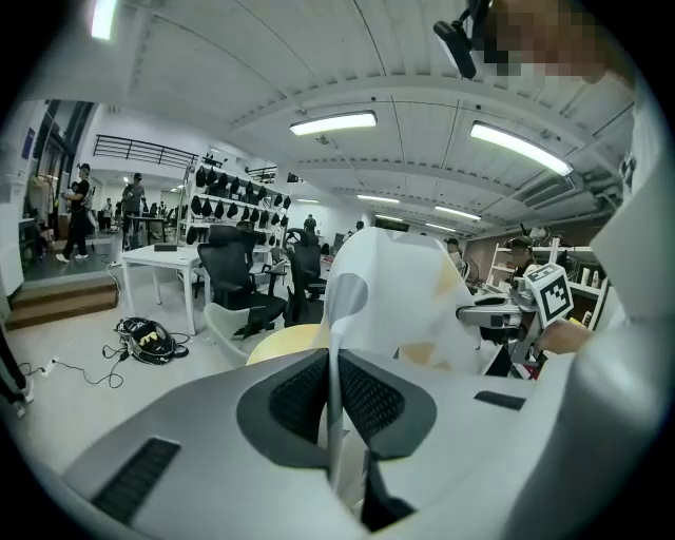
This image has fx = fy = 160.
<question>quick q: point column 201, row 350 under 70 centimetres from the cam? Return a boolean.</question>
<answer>false</answer>
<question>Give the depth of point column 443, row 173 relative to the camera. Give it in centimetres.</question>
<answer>241.1</answer>
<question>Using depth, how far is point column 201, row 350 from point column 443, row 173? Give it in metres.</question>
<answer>4.379</answer>
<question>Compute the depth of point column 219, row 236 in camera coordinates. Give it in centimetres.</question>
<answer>127.3</answer>
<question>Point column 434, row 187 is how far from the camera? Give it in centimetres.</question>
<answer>323.1</answer>
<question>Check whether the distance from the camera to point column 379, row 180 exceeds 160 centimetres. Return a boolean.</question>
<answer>true</answer>
